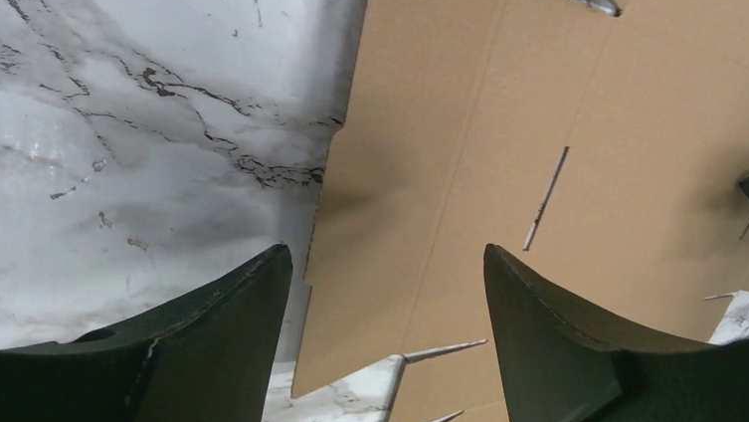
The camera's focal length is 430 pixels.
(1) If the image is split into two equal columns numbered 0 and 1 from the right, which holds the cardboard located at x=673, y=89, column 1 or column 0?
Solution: Column 0
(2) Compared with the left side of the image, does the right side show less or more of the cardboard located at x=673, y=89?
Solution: More
